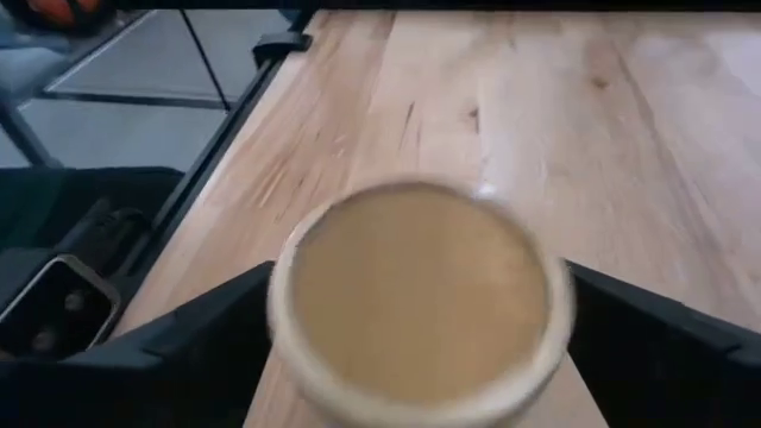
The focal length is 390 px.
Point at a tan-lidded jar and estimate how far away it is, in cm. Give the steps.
Pixel: (421, 302)
Endpoints: (268, 303), (573, 303)
Apparent size = 573 - 268 = 305 px
True size ~ 6.4 cm
Distance = focal length * true size / apparent size = 390 * 6.4 / 305 = 8.2 cm
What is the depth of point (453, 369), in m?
0.079
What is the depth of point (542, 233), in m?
0.222
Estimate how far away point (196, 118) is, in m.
1.640
